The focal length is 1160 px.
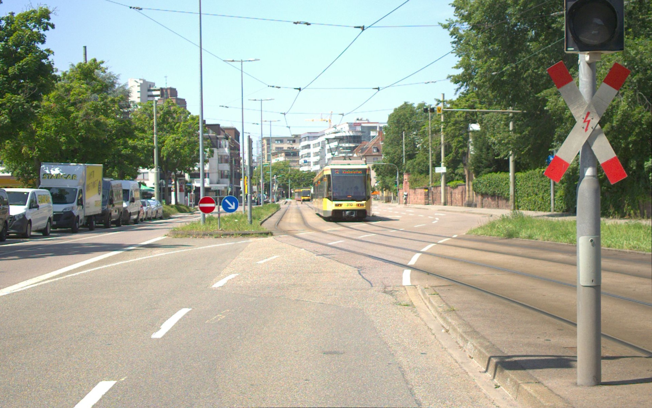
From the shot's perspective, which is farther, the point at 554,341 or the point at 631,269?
the point at 631,269

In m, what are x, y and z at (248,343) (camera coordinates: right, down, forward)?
(-0.75, 1.41, 11.51)

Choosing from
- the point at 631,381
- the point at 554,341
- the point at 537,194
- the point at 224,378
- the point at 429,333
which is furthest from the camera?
the point at 537,194

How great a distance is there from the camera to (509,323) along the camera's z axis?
12049mm

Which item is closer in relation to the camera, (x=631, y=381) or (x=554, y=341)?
(x=631, y=381)

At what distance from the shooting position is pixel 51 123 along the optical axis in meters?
58.2

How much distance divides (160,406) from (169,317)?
5752 millimetres

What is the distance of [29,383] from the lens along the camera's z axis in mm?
9111

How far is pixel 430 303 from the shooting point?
50.2ft

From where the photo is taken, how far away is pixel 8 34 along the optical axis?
49.2m

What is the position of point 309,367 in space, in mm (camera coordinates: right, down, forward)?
(-121, 1430, 10040)

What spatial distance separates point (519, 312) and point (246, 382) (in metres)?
5.00

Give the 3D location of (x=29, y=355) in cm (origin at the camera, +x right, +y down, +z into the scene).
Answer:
(-276, 144, 1088)

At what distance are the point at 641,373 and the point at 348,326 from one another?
4.51 meters

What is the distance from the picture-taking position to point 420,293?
1660 cm

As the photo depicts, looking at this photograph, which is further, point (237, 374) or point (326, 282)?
point (326, 282)

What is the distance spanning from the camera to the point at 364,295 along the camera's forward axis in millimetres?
16439

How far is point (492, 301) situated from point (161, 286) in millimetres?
5750

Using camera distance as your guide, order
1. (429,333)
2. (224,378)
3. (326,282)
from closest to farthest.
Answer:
(224,378), (429,333), (326,282)

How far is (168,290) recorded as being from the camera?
17584mm

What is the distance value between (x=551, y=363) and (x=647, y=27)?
41.1 meters

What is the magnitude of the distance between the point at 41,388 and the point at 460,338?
4459 mm

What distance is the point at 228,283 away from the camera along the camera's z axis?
1890 cm
